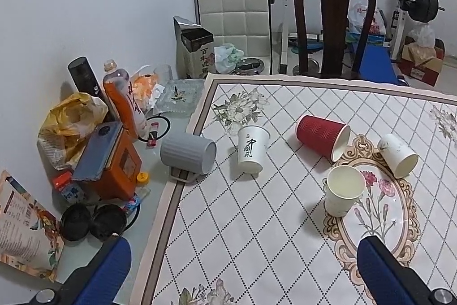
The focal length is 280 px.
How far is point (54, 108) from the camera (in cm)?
49.4
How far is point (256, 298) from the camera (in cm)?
43.6
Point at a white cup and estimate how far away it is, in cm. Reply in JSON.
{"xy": [346, 185], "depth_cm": 48.0}
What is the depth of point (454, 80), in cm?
208.6
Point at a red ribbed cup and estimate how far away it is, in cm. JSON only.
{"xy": [328, 137], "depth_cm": 57.4}
